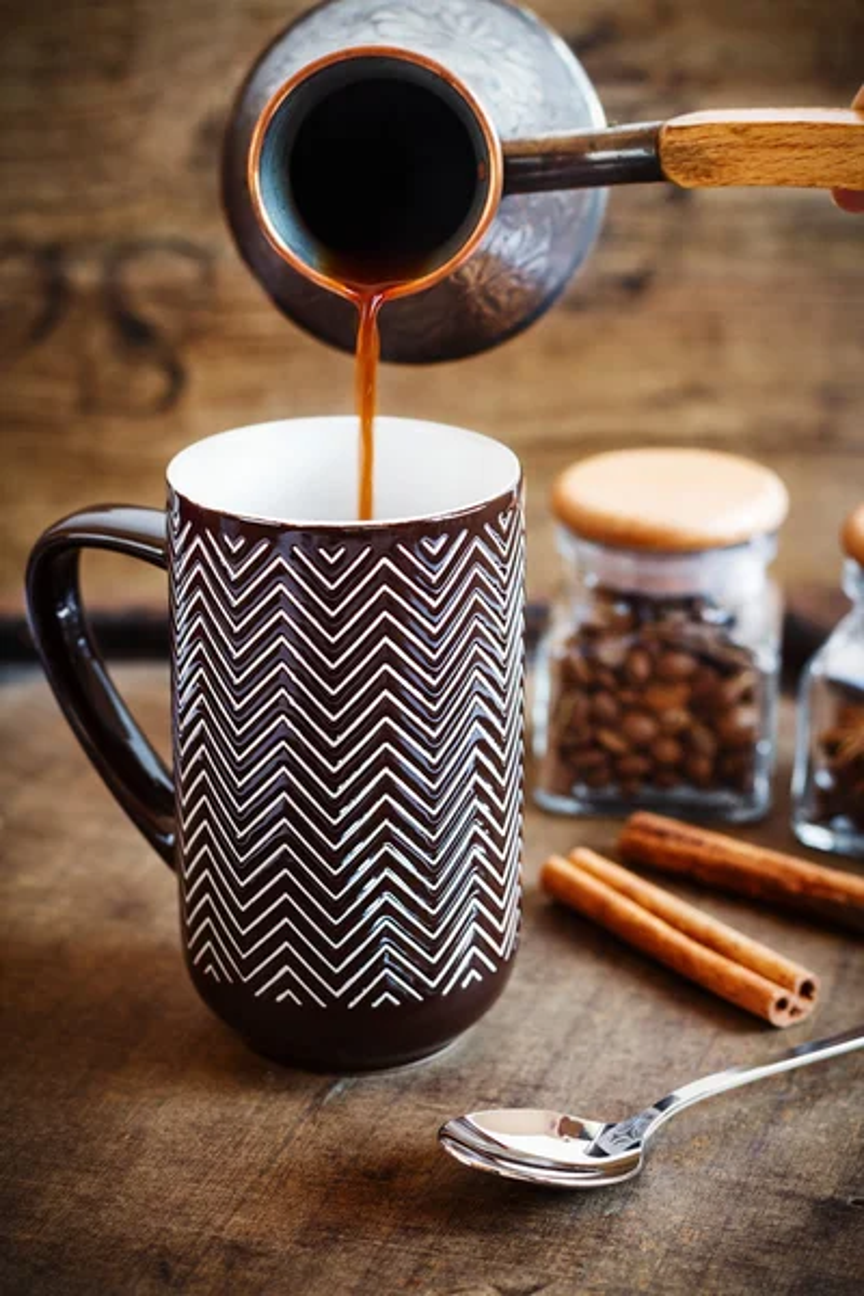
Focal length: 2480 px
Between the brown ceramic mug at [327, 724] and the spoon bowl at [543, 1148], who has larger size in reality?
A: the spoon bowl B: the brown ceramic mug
B
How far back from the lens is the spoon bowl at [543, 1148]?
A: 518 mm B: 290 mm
A
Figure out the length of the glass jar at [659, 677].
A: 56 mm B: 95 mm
B
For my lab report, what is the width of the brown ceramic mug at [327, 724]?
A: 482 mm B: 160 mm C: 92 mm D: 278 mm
C
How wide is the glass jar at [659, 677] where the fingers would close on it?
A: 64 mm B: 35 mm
A
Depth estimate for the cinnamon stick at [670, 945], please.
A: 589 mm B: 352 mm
A
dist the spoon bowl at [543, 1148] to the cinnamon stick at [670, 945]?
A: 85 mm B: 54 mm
A
